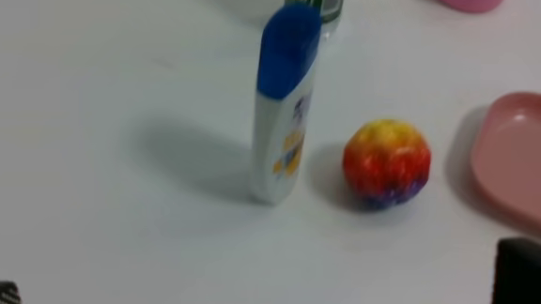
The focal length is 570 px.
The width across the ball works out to 7 centimetres.
